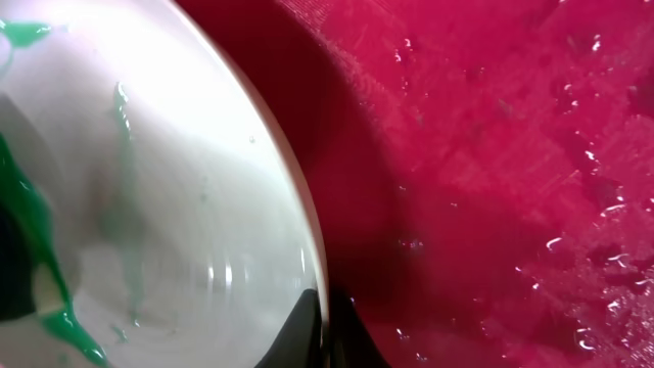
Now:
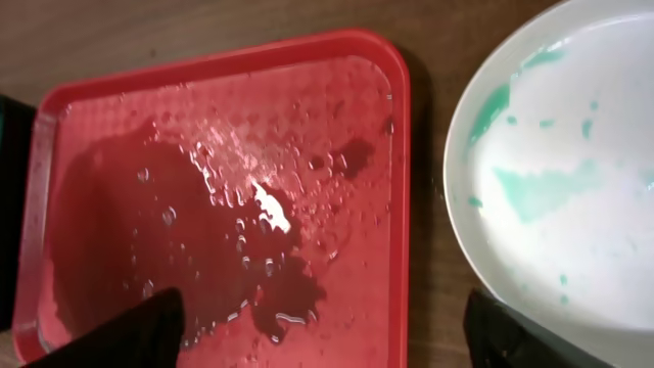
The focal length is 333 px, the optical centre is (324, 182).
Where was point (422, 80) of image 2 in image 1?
out of view
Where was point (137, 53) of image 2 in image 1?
out of view
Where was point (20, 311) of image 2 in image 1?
out of view
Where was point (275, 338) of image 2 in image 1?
out of view
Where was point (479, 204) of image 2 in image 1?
out of view
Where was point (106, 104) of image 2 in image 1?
out of view
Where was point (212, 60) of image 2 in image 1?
out of view
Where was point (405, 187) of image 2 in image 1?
out of view
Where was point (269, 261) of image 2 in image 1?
out of view
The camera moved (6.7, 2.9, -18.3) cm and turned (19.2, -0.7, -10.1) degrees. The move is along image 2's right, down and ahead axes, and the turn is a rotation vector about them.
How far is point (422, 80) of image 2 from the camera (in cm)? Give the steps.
In image 1: out of view, so can't triangulate
Depth: about 22.1 cm
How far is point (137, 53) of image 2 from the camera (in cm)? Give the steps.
In image 1: out of view, so can't triangulate
Depth: about 33.3 cm
